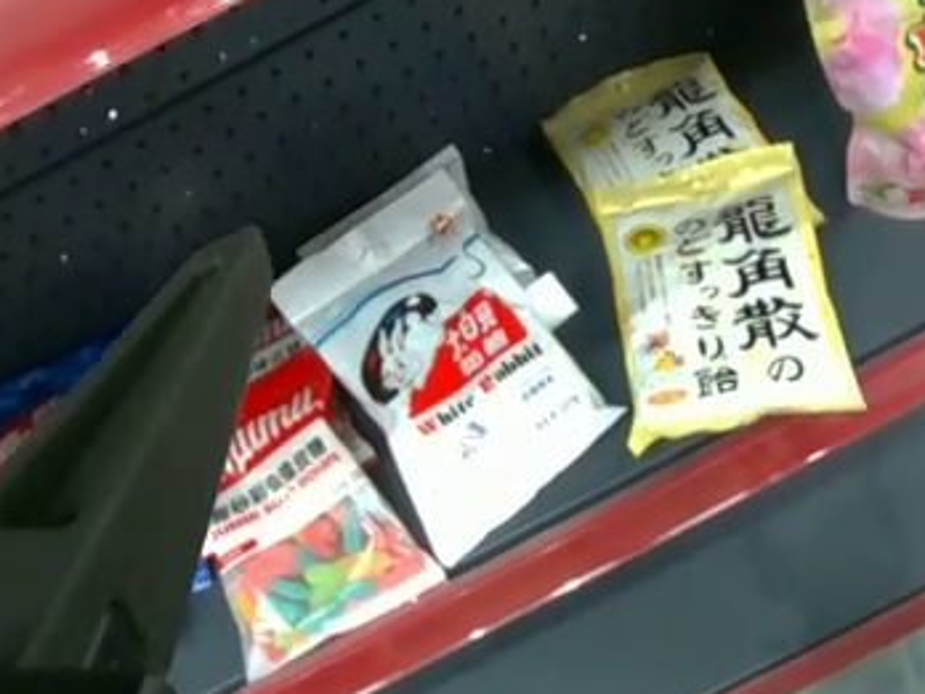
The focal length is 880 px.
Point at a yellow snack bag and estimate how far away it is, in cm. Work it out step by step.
Position in the image: (726, 317)
Endpoints: (620, 317), (823, 275)
Span in pixels = √((823 - 620)² + (317 - 275)²) = 207 px
Actual span ≈ 12.2 cm
Distance = focal length × actual span / span in pixels = 880 × 12.2 / 207 = 51.9 cm
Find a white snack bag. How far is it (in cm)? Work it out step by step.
Position in the image: (402, 301)
Endpoints: (349, 232), (536, 494)
Span in pixels = √((536 - 349)² + (494 - 232)²) = 322 px
Actual span ≈ 21.2 cm
Distance = focal length × actual span / span in pixels = 880 × 21.2 / 322 = 57.9 cm
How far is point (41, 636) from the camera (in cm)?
6.9
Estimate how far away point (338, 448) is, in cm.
52.1
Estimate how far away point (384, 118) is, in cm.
61.0
